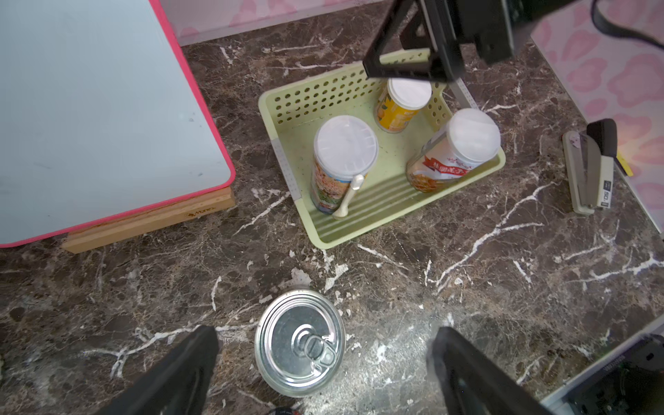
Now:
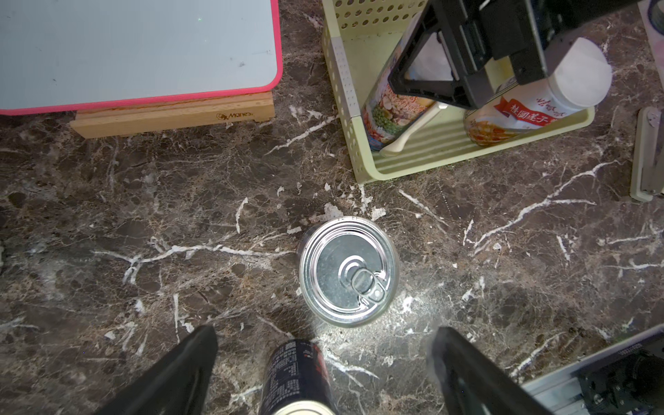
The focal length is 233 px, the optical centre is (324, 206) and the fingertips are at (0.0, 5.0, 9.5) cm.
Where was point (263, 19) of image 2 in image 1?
[209, 140]
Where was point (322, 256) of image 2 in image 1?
[275, 330]
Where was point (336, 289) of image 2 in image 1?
[291, 359]
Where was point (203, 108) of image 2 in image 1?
[172, 212]
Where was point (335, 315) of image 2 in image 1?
[292, 384]
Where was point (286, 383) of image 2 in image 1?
out of view
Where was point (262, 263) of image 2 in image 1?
[239, 336]
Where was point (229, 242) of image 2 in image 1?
[206, 321]
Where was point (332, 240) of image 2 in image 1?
[283, 314]
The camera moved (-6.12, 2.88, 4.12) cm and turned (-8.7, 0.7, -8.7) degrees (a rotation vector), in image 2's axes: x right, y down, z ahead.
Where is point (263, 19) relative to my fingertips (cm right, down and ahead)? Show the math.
Match in image 1: (209, 140)
Lens distortion: small, but non-square pixels can throw off triangulation
Estimated depth ≈ 19.3 cm
Right of the camera ≈ -5.1 cm
Down from the camera ≈ -14.6 cm
Offset = (right, down, depth) - fingertips = (-5.1, -14.6, 19.3) - (0.0, 5.0, 9.5) = (-5.1, -19.6, 9.8) cm
Is that point where the fingertips would close? no
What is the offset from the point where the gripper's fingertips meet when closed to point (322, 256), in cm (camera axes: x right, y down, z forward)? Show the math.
Match in image 1: (275, 330)
Lens distortion: small
Without the rotation = (275, 330) rotated by (8.7, -0.7, 8.7) degrees = (261, 280)
Shift in x = 261 - 322 = -61 px
Pixels from centre = 261 - 324 = -63 px
Depth = (focal length * move right - pixels from centre * move ahead) / shift = (233 * (-6.12) - (-63) * 4.12) / (-61) = (-1425.96 - (-259.56)) / (-61) = -1166.4 / (-61) = 19.1 cm
Right of the camera ≈ -0.2 cm
Down from the camera ≈ 3.8 cm
Offset = (right, down, depth) - fingertips = (-0.2, 3.8, 19.1) - (0.0, 5.0, 9.5) = (-0.2, -1.2, 9.6) cm
Is that point where the fingertips would close? no
